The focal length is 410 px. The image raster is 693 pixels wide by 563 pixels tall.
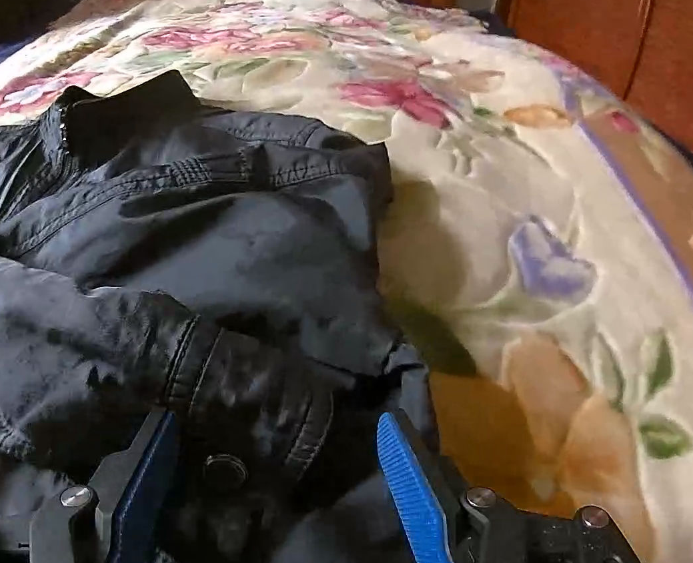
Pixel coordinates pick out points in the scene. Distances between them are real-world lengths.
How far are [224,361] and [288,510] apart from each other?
57mm

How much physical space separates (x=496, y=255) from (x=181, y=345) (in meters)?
0.214

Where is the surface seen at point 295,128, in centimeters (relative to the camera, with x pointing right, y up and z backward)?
(-3.6, 12.1, -30.9)

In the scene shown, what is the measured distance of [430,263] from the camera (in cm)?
25.5

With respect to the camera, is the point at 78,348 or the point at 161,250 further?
the point at 161,250

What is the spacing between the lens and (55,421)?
0.105 meters

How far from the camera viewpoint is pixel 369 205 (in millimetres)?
215

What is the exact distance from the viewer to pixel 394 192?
0.296 meters

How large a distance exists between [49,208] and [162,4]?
3.532 feet

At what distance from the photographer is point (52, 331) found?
0.118 meters

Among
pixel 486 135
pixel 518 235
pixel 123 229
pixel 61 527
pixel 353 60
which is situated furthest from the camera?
pixel 353 60

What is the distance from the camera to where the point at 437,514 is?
0.072m

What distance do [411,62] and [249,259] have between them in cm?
54.6

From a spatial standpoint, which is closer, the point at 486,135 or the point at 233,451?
the point at 233,451

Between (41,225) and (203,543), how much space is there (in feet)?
0.646

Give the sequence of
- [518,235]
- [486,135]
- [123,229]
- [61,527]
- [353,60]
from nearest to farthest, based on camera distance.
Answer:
1. [61,527]
2. [123,229]
3. [518,235]
4. [486,135]
5. [353,60]

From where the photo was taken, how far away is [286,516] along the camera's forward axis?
12.4 cm

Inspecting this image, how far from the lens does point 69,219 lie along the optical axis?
190 mm

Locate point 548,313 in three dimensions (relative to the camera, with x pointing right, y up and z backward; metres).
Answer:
(0.130, -0.018, -0.242)

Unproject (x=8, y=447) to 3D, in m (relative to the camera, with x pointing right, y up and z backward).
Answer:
(-0.119, -0.059, -0.102)

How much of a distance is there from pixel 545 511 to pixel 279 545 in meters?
0.129

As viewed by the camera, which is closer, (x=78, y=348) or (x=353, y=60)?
(x=78, y=348)

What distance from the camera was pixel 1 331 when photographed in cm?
11.4
